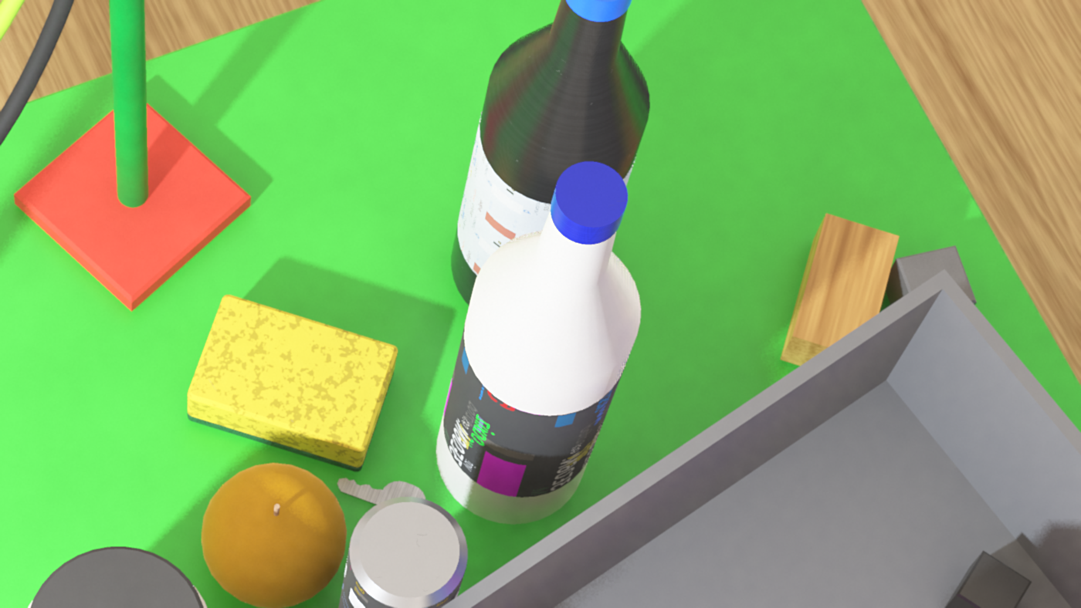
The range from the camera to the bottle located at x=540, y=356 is 121 cm.
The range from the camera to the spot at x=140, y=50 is 128 cm.
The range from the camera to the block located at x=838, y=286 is 143 cm.
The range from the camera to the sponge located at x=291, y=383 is 138 cm.
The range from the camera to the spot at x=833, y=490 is 142 cm.
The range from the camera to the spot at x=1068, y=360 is 233 cm.
